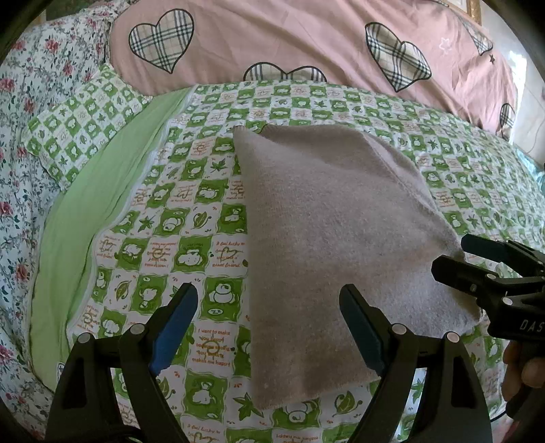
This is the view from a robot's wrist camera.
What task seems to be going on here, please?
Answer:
Possibly folding a garment.
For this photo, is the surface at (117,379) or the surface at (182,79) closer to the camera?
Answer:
The surface at (117,379).
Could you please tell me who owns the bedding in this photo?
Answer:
Can't tell from the photo.
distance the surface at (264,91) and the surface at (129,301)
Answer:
480 mm.
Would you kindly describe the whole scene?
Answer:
A plain fuzzy piece of fabric, partly folded, lies on a patterned cover with a checked design. Pink fabric with heart shapes runs along the back, and floral fabric is on the left. Black gripper fingers reach in from the bottom and the right, and part of a person's hand shows at the right edge.
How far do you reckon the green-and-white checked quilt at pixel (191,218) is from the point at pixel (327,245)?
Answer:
173 mm.
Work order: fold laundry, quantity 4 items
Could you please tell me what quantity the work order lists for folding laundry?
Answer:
The work order lists 4 items.
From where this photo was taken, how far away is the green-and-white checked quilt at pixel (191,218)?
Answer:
251 mm.
